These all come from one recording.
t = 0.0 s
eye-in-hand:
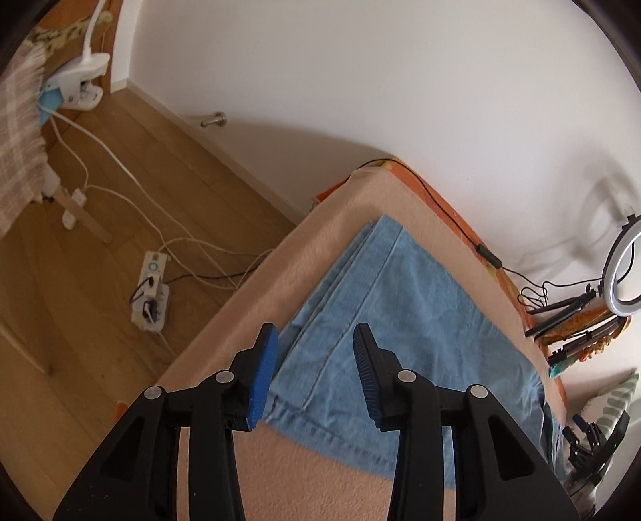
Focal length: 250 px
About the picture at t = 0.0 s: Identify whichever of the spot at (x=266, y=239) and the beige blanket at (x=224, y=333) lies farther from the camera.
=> The spot at (x=266, y=239) is deeper.
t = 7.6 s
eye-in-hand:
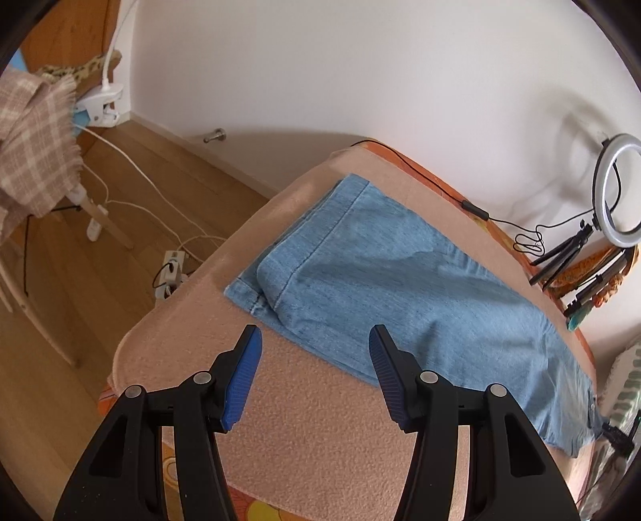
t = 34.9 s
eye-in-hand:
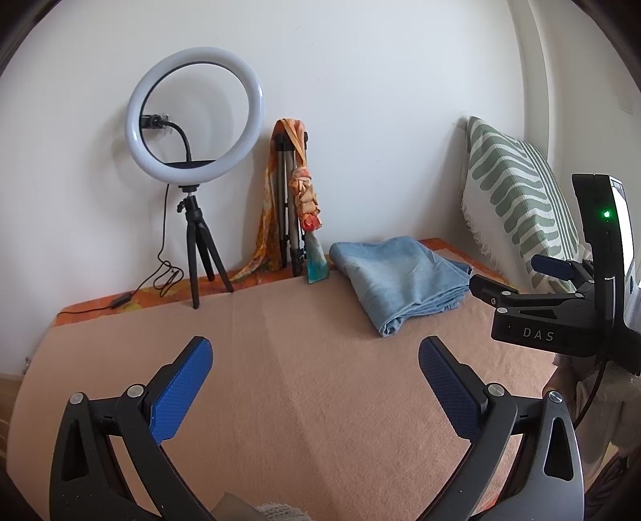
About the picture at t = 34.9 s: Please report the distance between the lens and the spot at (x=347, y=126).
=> Looks like 494 mm.
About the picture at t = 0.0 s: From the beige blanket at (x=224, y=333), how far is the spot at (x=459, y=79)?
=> About 503 mm, straight-line.
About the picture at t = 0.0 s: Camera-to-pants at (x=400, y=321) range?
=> The camera is 224 mm from the pants at (x=400, y=321).
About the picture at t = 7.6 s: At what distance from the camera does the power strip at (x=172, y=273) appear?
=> Approximately 430 mm.
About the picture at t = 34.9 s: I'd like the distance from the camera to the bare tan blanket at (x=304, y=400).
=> Its depth is about 269 mm.
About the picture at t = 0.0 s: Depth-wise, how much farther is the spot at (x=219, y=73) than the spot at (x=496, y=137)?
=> 179 mm.
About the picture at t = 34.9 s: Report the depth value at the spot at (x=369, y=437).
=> It's roughly 222 mm from the lens.
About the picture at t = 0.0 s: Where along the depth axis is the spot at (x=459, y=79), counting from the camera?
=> Roughly 281 mm from the viewpoint.
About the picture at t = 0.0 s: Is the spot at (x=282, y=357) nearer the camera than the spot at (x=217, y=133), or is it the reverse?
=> That's the spot at (x=282, y=357).
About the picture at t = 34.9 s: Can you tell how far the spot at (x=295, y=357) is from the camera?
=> Estimated at 333 mm.
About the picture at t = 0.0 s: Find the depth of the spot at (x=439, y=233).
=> 354 mm.
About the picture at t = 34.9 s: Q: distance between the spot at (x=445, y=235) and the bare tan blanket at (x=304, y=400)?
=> Somewhere around 715 mm.
